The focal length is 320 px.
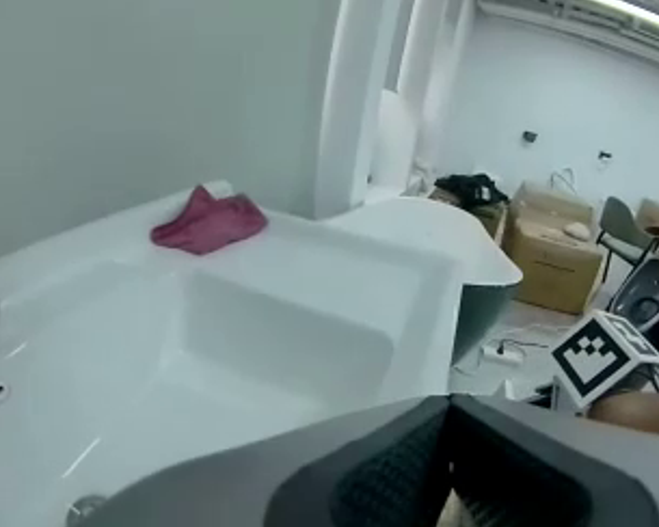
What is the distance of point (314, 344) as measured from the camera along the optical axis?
425 millimetres

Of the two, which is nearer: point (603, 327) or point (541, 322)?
point (603, 327)

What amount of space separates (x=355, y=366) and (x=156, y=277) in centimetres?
29.9

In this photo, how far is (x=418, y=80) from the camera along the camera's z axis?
205.5cm

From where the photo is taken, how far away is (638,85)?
8.154 ft

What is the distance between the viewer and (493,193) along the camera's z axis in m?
1.887

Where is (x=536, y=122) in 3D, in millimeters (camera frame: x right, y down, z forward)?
(2507, -1803, 3269)

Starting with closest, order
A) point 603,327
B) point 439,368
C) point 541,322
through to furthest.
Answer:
point 603,327
point 439,368
point 541,322

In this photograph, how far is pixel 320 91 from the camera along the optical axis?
4.182 ft

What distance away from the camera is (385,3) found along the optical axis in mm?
1078

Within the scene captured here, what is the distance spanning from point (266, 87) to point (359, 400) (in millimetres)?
944

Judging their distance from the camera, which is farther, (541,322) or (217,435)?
(541,322)

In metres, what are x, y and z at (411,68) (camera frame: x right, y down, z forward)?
(0.507, -1.392, 2.030)

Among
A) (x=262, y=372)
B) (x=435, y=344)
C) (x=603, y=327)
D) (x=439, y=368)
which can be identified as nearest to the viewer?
(x=603, y=327)

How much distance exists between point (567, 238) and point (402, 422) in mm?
2176

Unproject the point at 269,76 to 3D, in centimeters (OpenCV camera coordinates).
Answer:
(-21.7, -56.8, 96.0)

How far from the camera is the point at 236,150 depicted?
37.91 inches

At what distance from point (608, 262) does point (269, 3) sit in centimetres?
294.5

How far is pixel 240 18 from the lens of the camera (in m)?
0.757

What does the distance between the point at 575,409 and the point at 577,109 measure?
4468 millimetres

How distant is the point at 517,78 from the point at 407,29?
2.271 metres

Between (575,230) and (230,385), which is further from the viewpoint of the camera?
(575,230)

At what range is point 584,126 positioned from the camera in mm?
3014
